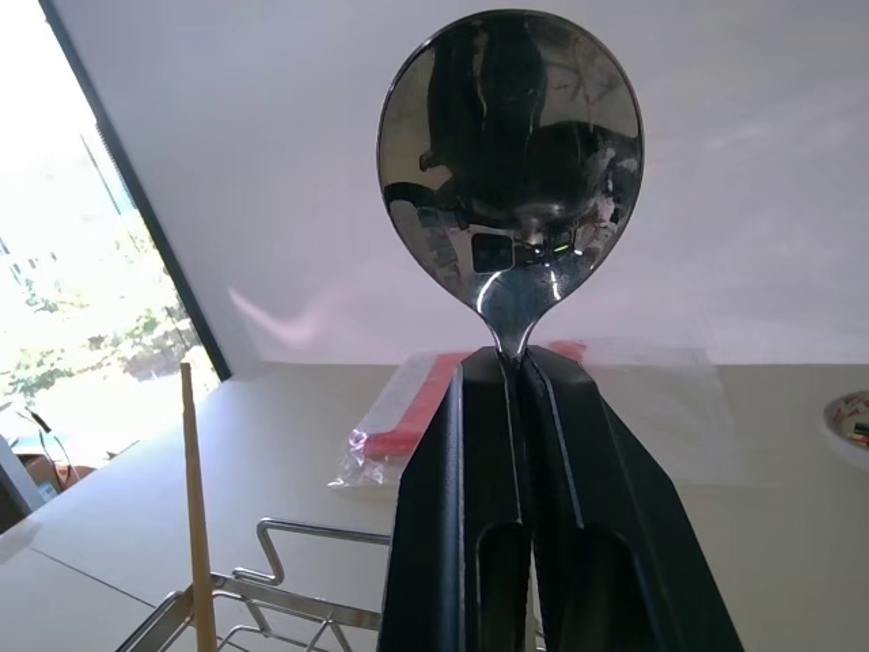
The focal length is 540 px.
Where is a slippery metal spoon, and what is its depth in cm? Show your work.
Position in the image: (511, 163)
Edges: (411, 256), (612, 55)
Apparent size = √((612 - 411)² + (256 - 55)²) = 284 px
Actual size ≈ 5.0 cm
Distance = focal length · actual size / apparent size = 540 · 5.0 / 284 = 9.5 cm
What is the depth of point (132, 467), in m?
0.72
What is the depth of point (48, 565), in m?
0.57
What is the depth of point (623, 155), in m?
0.10
